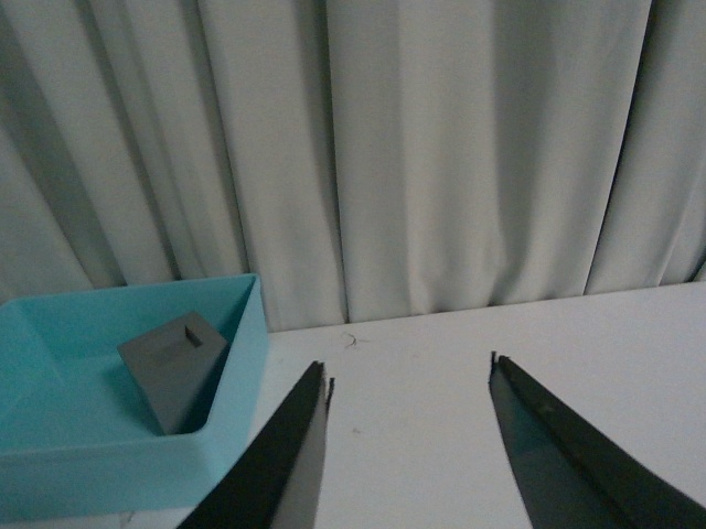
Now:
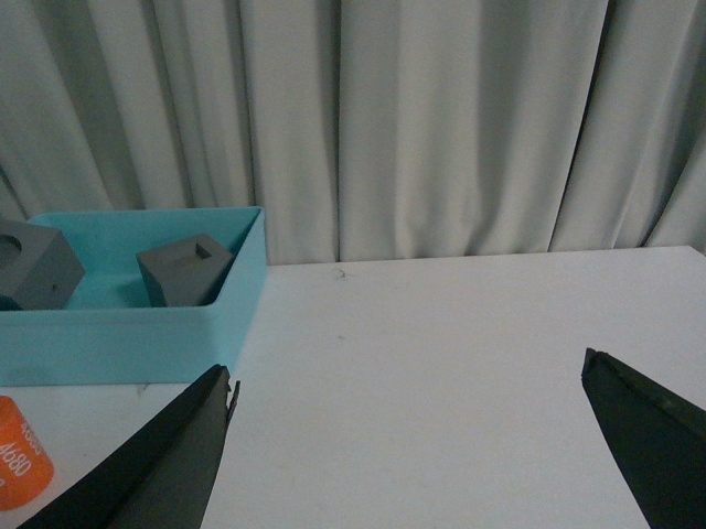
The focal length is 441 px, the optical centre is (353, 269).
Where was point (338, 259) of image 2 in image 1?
[346, 320]
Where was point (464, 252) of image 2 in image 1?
[489, 302]
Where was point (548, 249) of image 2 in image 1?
[585, 292]
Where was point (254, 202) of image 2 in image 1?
[247, 267]
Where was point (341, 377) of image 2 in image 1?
[360, 488]
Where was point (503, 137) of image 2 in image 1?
[528, 177]
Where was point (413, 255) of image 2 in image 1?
[430, 309]
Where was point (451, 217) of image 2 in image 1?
[472, 267]
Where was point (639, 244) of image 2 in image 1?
[687, 278]
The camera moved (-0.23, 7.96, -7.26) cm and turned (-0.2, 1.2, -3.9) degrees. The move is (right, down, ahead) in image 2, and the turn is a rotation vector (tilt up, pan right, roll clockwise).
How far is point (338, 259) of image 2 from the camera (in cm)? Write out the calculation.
Same point in image 1: (346, 320)
Lens distortion: small
Without the rotation = (346, 320) rotated by (0.2, -1.2, 3.9) degrees = (333, 318)
Shift in y = 318 - 259 = 59 px
Pixels from centre = 318 - 269 = 49 px
Depth = (focal length * move down - pixels from centre * move ahead) / shift = (441 * 7.96 - 49 * (-7.26)) / 59 = (3510.36 - (-355.74)) / 59 = 3866.1 / 59 = 65.5 cm
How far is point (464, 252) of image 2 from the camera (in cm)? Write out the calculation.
Same point in image 1: (489, 302)
Lens distortion: small
Without the rotation = (489, 302) rotated by (0.2, -1.2, 3.9) degrees = (476, 309)
Shift in y = 309 - 252 = 57 px
Pixels from centre = 309 - 269 = 40 px
Depth = (focal length * move down - pixels from centre * move ahead) / shift = (441 * 7.96 - 40 * (-7.26)) / 57 = (3510.36 - (-290.4)) / 57 = 3800.76 / 57 = 66.7 cm
